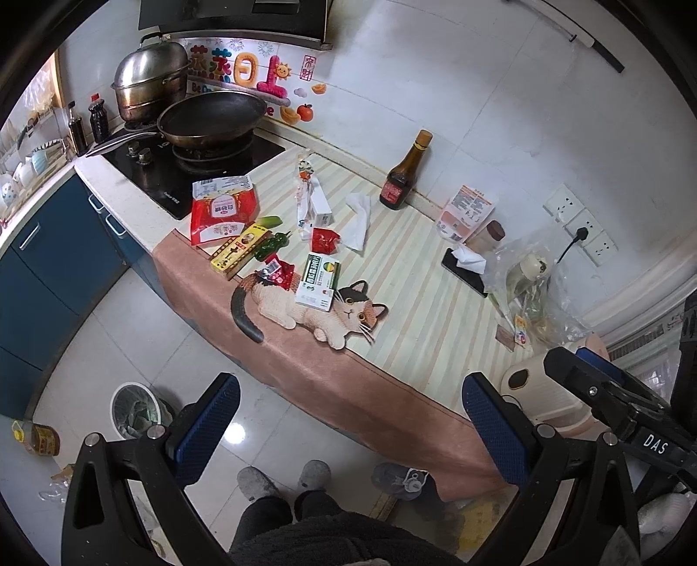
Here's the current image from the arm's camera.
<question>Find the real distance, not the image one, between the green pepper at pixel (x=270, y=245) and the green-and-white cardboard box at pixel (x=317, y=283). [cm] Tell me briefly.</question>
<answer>I'd say 13.2 cm.</answer>
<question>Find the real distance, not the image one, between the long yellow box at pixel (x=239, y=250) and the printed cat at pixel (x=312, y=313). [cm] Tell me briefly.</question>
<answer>I'd say 19.1 cm.</answer>
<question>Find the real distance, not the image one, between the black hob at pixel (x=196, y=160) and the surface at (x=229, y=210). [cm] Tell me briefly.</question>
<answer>I'd say 20.2 cm.</answer>
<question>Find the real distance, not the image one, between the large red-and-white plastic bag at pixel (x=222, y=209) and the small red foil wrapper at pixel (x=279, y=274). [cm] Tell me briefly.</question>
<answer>I'd say 19.5 cm.</answer>
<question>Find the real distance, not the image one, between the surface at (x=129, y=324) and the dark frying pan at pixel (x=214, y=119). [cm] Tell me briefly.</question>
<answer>I'd say 106.4 cm.</answer>
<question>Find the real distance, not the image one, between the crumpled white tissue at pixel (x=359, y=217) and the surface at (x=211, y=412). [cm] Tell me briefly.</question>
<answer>I'd say 59.2 cm.</answer>
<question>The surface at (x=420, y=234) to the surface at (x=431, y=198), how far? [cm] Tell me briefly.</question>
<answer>About 11.8 cm apart.</answer>
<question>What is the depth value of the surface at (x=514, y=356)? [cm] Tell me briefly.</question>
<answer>About 57.2 cm from the camera.</answer>
